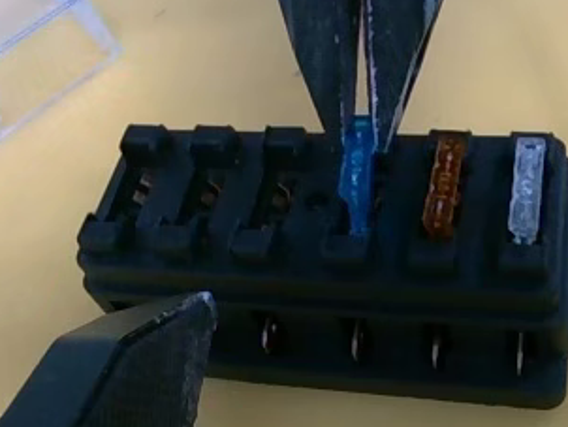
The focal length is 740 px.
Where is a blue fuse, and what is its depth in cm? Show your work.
Location: (358, 136)
Edges: (353, 234), (359, 117)
Size in pixels = sqrt((359 - 353)**2 + (234 - 117)**2) = 117 px
Actual size ~ 2.0 cm
Distance = focal length * actual size / size in pixels = 740 * 2.0 / 117 = 12.6 cm
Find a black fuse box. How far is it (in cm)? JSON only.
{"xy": [478, 315], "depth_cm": 12.2}
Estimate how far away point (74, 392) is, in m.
0.067
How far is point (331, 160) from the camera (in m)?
0.136
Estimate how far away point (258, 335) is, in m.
0.138
